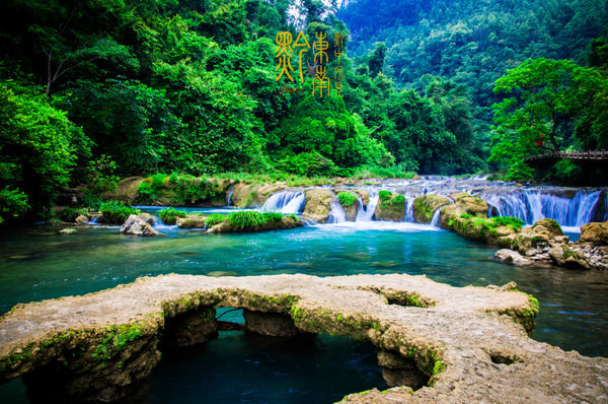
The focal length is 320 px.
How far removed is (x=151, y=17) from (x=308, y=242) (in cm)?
1599

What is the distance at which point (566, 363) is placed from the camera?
82.0 inches

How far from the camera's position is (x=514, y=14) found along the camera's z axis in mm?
66625

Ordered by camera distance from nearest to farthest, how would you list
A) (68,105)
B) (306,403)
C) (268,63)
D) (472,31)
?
(306,403), (68,105), (268,63), (472,31)

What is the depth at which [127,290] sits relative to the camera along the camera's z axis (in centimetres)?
345

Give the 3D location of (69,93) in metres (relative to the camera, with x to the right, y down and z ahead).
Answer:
(-9.38, -4.31, 12.93)

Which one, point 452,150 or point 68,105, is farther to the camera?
point 452,150

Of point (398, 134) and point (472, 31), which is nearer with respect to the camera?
point (398, 134)

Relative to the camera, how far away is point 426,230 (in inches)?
470

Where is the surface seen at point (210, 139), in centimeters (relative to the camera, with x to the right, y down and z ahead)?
(-615, -409, 2122)

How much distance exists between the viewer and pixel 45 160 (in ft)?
31.0

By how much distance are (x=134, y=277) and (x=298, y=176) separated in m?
18.8

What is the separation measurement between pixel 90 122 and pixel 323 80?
19.3m

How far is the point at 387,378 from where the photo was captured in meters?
2.62

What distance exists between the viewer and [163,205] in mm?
16625

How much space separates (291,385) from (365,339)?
756mm

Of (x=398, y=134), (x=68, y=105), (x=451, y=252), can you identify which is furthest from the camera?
(x=398, y=134)

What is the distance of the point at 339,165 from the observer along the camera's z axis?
28641 mm

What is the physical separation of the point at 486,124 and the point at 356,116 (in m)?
25.3

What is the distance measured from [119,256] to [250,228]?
15.1ft

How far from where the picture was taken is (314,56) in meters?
34.7

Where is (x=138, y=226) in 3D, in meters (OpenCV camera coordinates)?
(-5.17, 0.77, 10.09)

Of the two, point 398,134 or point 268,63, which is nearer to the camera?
point 268,63
